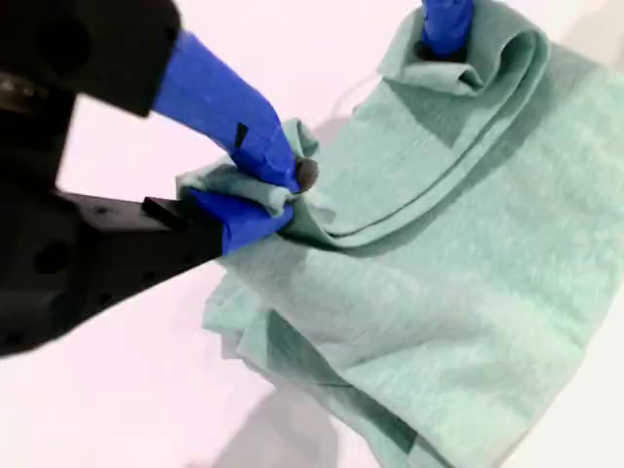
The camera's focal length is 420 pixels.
In the actual world, the spot at (88, 381) is how far from the spot at (292, 107)?
Answer: 20.4 cm
what is distance of the spot at (75, 407) to the camera
Answer: 21.9 cm
Measure the straight-line distance from the spot at (9, 439) to the spot at (569, 28).
Answer: 36.3 cm
Find which of the spot at (88, 381) and the spot at (292, 107) lies farther from the camera.
Answer: the spot at (292, 107)
The spot at (329, 87) — depth?
Answer: 26.0 cm
Can you estimate how far the spot at (597, 24) is from the spot at (329, 87)?
Answer: 13.8 cm
what is distance of the spot at (9, 439) to the camera
Answer: 22.7 cm
The spot at (597, 24) is how far from the camera?
Answer: 19.7 cm
